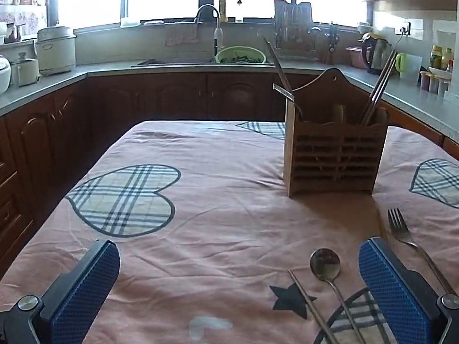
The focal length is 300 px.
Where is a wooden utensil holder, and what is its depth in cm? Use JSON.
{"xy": [332, 155], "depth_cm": 41.2}
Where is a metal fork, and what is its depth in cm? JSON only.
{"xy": [408, 240], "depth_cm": 32.7}
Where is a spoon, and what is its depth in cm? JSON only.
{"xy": [348, 316], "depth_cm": 23.3}
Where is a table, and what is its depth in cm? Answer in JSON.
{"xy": [216, 212], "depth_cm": 39.4}
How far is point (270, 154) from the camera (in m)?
0.575
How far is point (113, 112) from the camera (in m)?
1.509
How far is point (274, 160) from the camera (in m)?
0.549
